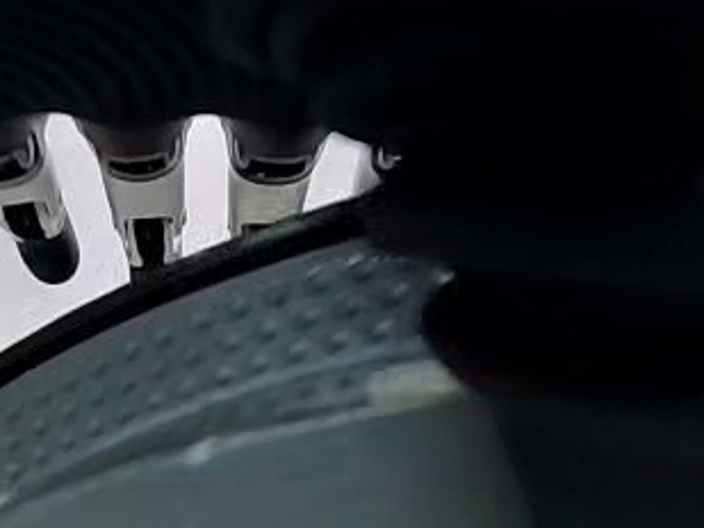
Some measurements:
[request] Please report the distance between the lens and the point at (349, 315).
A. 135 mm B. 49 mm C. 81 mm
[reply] C. 81 mm
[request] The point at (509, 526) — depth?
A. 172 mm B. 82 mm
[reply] B. 82 mm
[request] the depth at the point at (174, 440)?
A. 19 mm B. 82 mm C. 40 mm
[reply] B. 82 mm
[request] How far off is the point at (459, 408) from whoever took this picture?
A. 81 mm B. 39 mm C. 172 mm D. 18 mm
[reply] A. 81 mm
